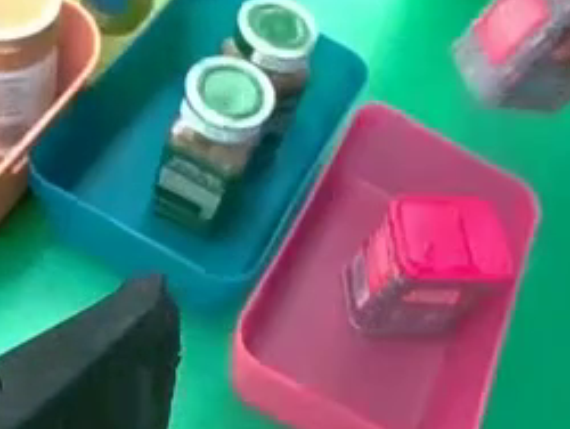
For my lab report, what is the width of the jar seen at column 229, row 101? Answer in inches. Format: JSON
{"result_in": 1.6}
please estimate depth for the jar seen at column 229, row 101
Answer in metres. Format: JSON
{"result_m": 0.362}
